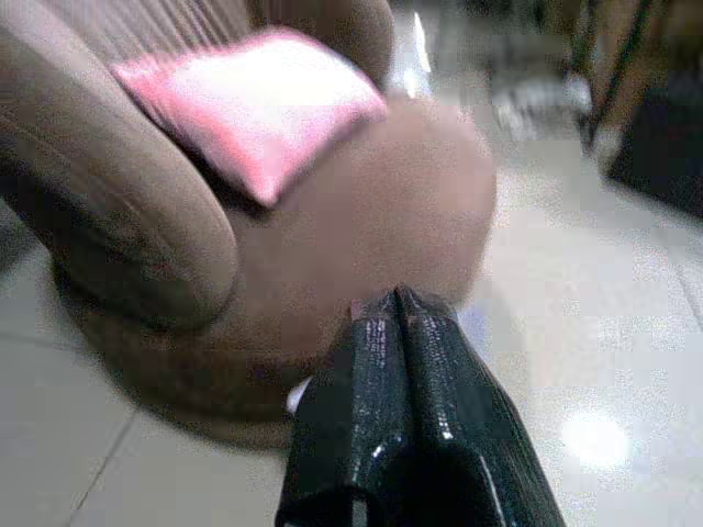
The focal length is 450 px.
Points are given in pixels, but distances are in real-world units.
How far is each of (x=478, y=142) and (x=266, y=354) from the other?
524 mm

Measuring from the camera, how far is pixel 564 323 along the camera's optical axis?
962mm

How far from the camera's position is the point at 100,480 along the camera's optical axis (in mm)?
759

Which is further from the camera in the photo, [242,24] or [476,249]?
[242,24]

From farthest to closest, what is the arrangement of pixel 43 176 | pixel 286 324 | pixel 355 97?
pixel 355 97, pixel 286 324, pixel 43 176

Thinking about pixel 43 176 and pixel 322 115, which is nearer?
pixel 43 176

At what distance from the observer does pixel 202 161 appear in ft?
2.07

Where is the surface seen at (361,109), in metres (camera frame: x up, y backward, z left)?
(0.254, -0.741, -0.011)

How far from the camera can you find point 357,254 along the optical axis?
1.887ft

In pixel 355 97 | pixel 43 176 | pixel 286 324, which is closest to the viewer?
pixel 43 176

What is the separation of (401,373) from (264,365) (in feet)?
1.64

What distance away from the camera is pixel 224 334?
1.753 feet

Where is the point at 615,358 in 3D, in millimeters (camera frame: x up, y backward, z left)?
(-191, -899, -521)

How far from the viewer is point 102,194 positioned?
405mm

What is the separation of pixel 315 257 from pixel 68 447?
1.984ft

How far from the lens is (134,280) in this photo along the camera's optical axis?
486 mm

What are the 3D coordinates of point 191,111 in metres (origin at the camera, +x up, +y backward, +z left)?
(0.196, -0.579, 0.211)

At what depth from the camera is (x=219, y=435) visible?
30.10 inches

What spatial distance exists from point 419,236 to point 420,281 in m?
0.07

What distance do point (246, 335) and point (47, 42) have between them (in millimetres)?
362

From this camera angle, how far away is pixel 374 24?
0.90 m

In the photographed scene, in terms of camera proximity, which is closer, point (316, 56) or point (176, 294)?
point (176, 294)

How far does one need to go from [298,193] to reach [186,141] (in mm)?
164
